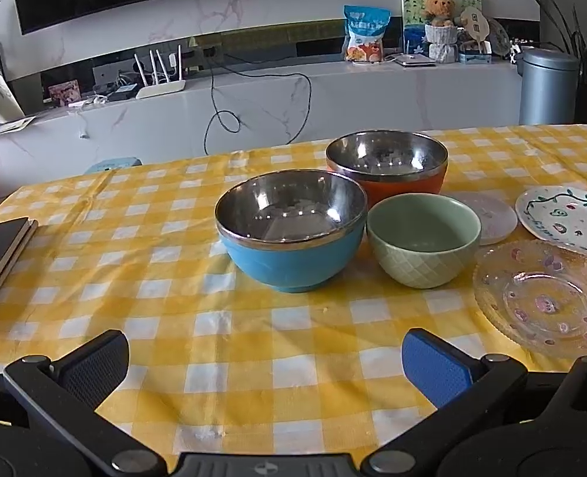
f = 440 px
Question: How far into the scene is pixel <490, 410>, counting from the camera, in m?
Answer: 0.076 m

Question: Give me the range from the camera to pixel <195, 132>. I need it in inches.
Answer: 62.6 in

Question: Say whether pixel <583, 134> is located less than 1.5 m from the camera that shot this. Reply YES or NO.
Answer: YES

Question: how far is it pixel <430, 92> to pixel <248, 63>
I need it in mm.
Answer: 752 mm

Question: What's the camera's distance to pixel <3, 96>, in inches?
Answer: 61.2 in

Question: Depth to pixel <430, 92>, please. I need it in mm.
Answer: 1586 mm

